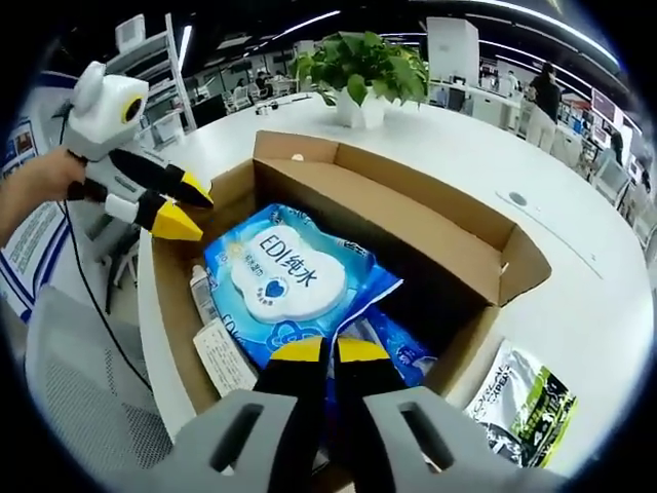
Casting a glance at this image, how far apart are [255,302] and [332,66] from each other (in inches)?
20.91

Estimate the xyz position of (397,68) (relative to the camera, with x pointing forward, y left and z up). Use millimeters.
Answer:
(353, -154, 395)

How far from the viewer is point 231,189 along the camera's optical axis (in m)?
0.25

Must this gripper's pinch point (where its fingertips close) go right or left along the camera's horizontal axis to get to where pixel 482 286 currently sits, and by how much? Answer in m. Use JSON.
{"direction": "right", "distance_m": 0.081}

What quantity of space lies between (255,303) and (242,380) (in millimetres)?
56

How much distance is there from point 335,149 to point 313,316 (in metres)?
0.29

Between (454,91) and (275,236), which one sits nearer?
(275,236)

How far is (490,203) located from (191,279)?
1.433 ft

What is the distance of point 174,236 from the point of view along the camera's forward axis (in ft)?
0.49

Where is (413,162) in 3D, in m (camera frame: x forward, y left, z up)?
(0.378, -0.162, 0.155)

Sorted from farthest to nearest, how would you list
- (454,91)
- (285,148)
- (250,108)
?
1. (454,91)
2. (250,108)
3. (285,148)

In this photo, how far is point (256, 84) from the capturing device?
4266 millimetres

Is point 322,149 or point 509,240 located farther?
point 322,149

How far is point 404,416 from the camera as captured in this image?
49 mm

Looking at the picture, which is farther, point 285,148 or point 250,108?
point 250,108

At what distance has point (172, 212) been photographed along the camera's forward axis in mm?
147

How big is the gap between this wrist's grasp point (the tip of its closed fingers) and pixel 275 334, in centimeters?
4.6

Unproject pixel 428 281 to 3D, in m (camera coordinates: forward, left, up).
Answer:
(0.124, -0.062, -0.025)

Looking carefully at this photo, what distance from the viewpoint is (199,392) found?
0.09 meters

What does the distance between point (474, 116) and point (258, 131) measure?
3.04 m

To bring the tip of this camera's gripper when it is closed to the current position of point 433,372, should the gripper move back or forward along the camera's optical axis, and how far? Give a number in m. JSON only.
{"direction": "back", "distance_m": 0.029}

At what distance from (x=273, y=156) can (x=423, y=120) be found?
0.58m

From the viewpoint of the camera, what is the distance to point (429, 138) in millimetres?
472

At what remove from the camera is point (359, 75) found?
1.223 ft

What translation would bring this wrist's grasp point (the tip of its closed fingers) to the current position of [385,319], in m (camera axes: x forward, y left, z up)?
(0.009, -0.027, 0.003)

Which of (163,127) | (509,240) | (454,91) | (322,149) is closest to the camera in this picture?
(509,240)

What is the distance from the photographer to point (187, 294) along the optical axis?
0.590 feet
